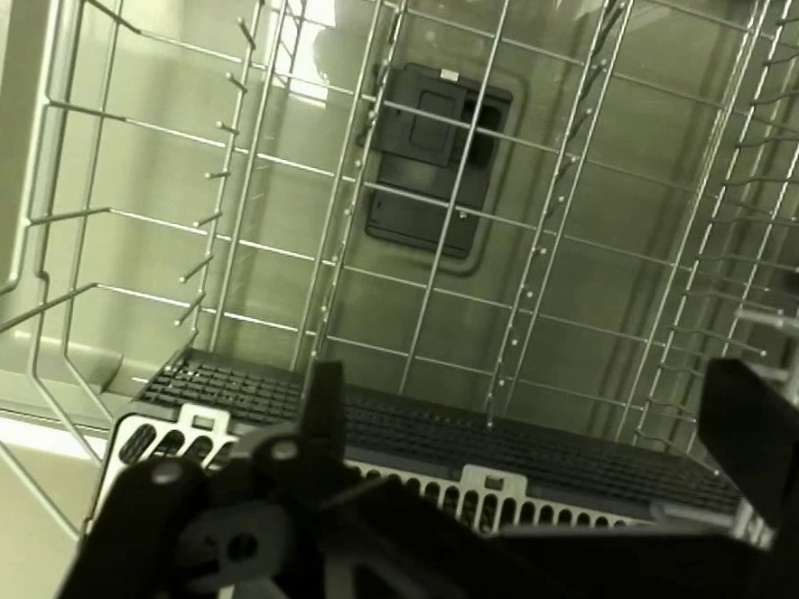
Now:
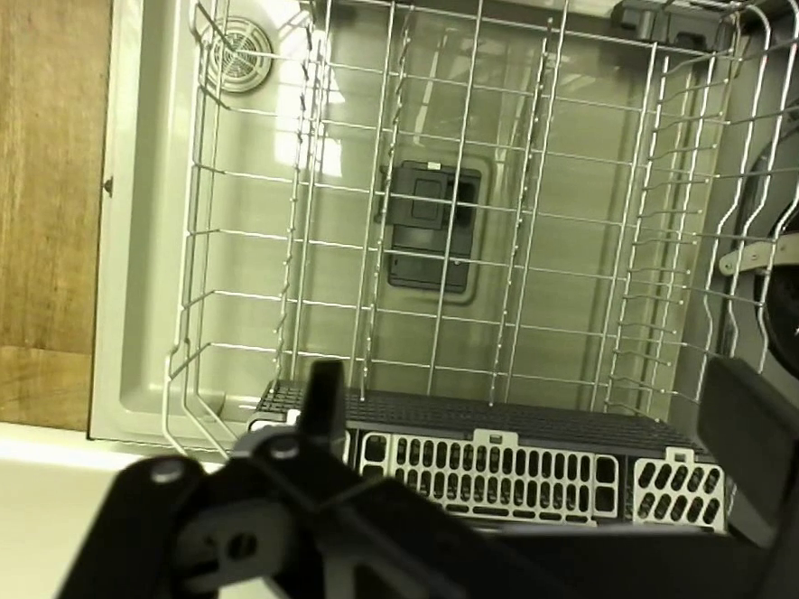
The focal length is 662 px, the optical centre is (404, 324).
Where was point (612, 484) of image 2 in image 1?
hidden
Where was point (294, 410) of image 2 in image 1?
[190, 402]
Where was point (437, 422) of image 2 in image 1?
[409, 443]
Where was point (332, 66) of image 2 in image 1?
out of view
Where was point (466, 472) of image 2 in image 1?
hidden
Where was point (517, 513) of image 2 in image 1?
hidden
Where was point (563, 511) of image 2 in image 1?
out of view
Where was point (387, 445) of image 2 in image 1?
hidden
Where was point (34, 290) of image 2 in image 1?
out of view
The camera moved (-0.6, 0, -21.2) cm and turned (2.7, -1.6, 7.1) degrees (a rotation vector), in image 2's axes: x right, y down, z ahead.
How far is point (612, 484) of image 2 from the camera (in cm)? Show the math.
Match in image 1: hidden, so can't triangulate
Estimated depth: about 59.9 cm
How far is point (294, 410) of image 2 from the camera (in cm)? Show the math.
Match in image 1: (190, 402)
Lens distortion: small
With the camera's turn undone = (190, 402) rotated by (-2.7, 1.6, -7.1) degrees = (222, 458)
Disparity in x = 222 - 294 = -72 px
Pixels from centre = 222 - 404 = -182 px
Depth = (focal length * move right - pixels from centre * move ahead) / disparity = (662 * (-0.6) - (-182) * (-21.2)) / (-72) = (-397.2 - 3858.4) / (-72) = -4255.6 / (-72) = 59.1 cm
